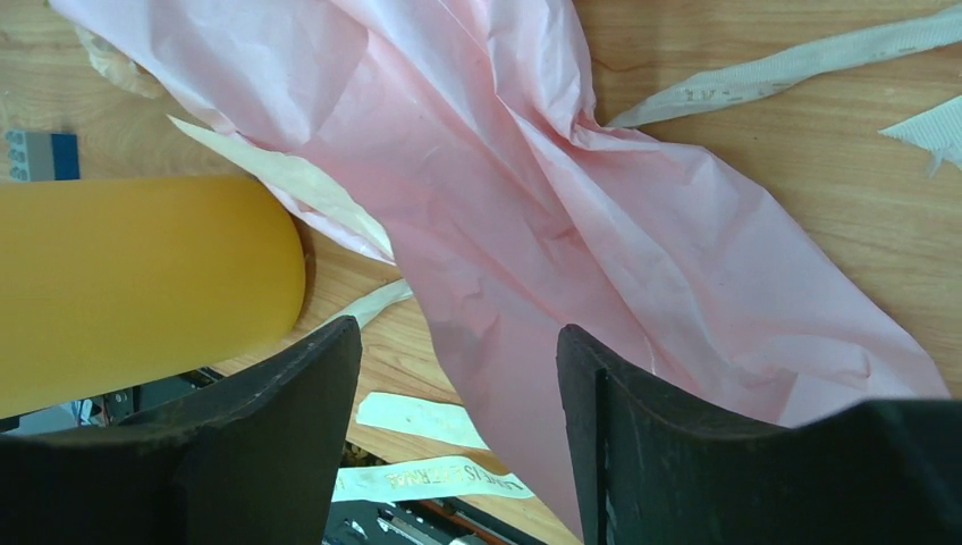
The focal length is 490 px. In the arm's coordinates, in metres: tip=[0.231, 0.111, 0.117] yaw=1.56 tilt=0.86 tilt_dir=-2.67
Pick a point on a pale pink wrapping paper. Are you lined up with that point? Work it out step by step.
Pale pink wrapping paper: at (592, 233)
Where the gripper would land if lowered vertically: (513, 302)
Error right in the picture ≈ 0.028 m
Error up in the picture ≈ 0.026 m
Picture right, in the arm's axes = (cos(yaw), sin(yaw)) = (cos(1.56), sin(1.56)) = (0.011, 1.000)
Picture up, in the arm's axes = (-sin(yaw), cos(yaw)) = (-1.000, 0.011)
Move = error right * picture right + error up * picture up = 0.028 * (0.011, 1.000) + 0.026 * (-1.000, 0.011) = (-0.026, 0.028) m
Target = tip + move = (0.231, 0.111) + (-0.026, 0.028) = (0.205, 0.139) m
Distance to move = sqrt((-0.026)^2 + 0.028^2) = 0.038 m
Lined up (within 0.02 m)? 0.038 >= 0.02, so no
